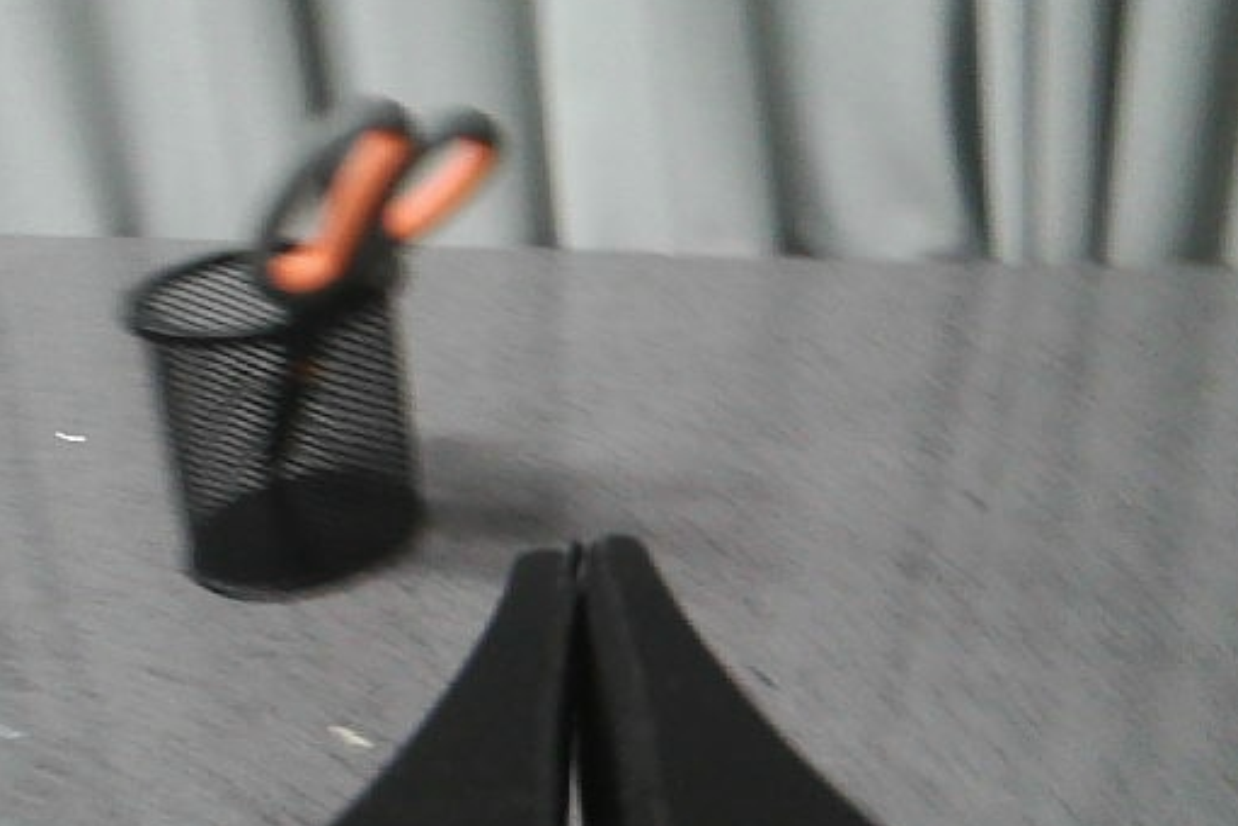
Operator: How about the bucket at (284,432), does it exceed 3 cm across? Reply YES or NO.
Robot: YES
